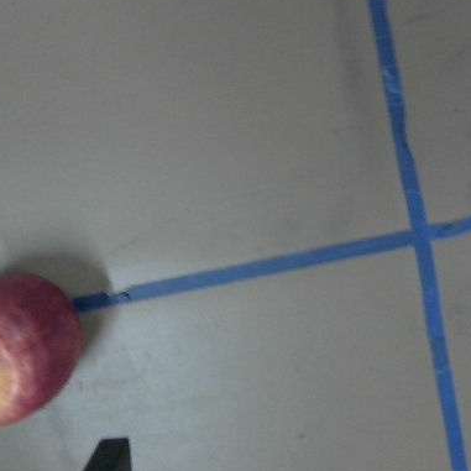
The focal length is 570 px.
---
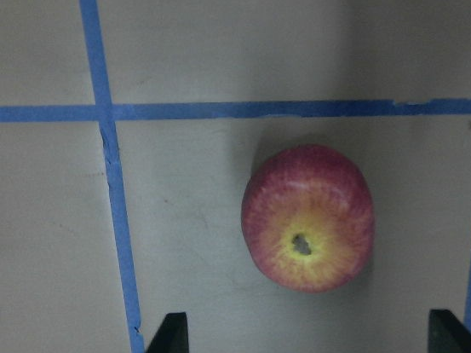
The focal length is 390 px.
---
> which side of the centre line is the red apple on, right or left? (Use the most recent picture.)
right
